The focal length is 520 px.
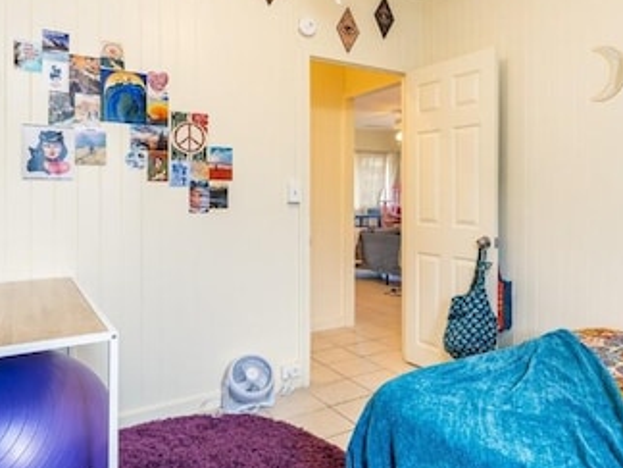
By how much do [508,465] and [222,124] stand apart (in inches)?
93.4

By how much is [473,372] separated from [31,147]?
88.6 inches

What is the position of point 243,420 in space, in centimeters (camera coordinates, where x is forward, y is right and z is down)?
(283, -32, 95)

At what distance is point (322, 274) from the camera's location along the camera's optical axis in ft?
16.2

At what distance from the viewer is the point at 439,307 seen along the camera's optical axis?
3.42 meters

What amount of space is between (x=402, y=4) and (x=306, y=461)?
3017 millimetres

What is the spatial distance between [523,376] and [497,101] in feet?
6.25

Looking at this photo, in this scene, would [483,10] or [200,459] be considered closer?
[200,459]

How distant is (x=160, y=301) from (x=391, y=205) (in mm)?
8115

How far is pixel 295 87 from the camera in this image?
10.6ft

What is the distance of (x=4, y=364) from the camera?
181 cm

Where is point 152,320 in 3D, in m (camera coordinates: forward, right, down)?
(2.95, -0.81, 0.45)

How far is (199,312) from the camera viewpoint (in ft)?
10.1

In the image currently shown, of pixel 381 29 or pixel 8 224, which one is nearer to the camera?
pixel 8 224

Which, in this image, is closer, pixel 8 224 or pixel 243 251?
pixel 8 224

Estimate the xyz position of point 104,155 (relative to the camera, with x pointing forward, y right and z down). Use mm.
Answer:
(2788, -1019, -412)

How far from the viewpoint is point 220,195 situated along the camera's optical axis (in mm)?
3070

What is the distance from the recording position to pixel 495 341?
295cm

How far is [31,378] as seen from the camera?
1.79 metres

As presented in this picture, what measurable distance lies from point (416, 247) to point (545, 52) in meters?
1.55

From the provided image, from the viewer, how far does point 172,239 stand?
9.76 ft

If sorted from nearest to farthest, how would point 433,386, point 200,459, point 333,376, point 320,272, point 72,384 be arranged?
1. point 433,386
2. point 72,384
3. point 200,459
4. point 333,376
5. point 320,272

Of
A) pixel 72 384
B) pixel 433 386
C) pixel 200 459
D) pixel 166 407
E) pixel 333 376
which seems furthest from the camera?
pixel 333 376
